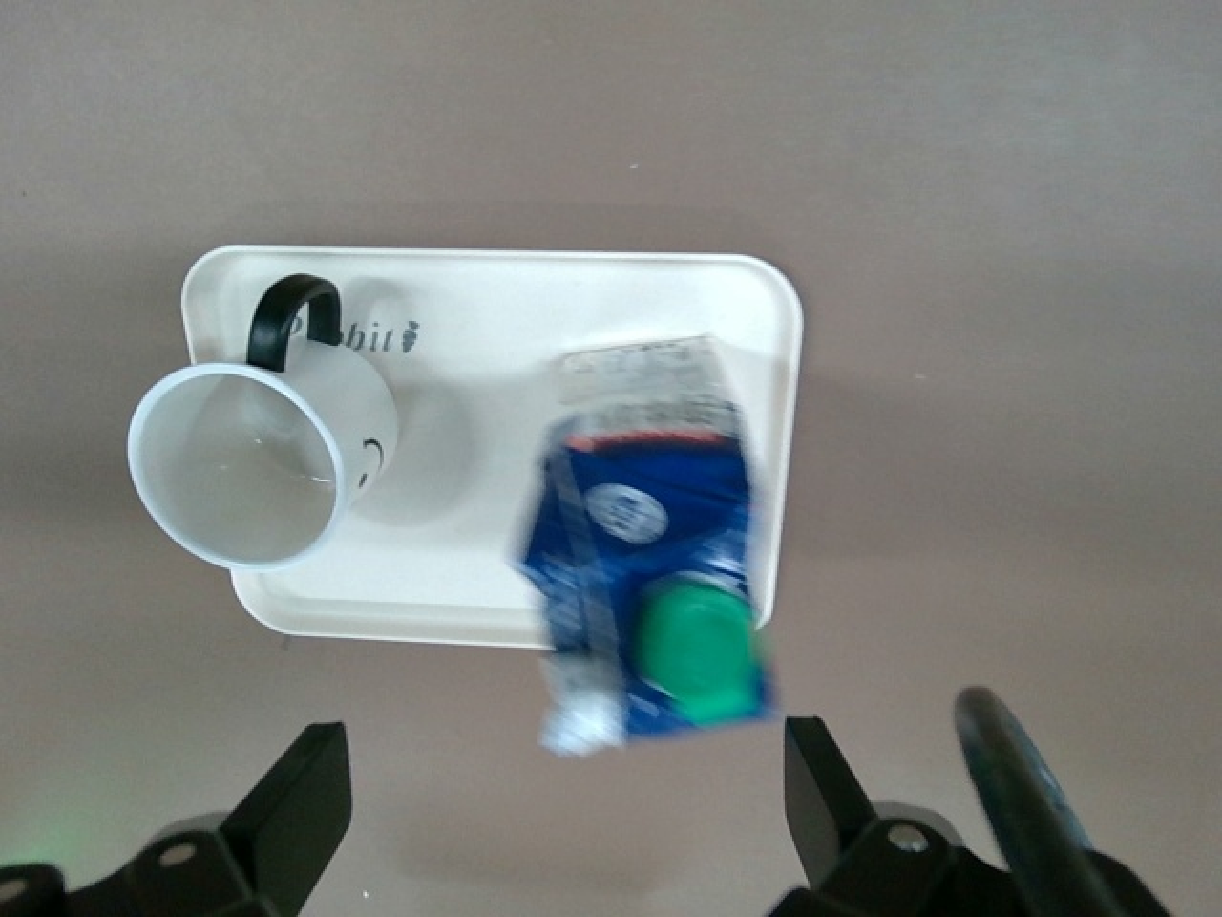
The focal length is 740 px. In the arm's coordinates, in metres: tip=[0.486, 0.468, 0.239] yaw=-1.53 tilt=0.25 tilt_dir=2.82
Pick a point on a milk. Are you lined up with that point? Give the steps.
Milk: at (644, 566)
Going straight down, the gripper lands at: (598, 578)
Offset right in the image ≈ 0.014 m
Offset up in the image ≈ 0.003 m
Image right, in the arm's axes = (cos(yaw), sin(yaw)) = (cos(-1.53), sin(-1.53)) = (0.041, -0.999)
Image up, in the arm's axes = (-sin(yaw), cos(yaw)) = (0.999, 0.041)
Move = offset right · image right + offset up · image up = 0.014 · (0.041, -0.999) + 0.003 · (0.999, 0.041) = (0.004, -0.014) m
Target = tip + move = (0.486, 0.468) + (0.004, -0.014) = (0.490, 0.454) m
Distance to move = √(0.004² + (-0.014)²) = 0.015 m
Lined up (within 0.02 m)? 0.015 < 0.02, so yes
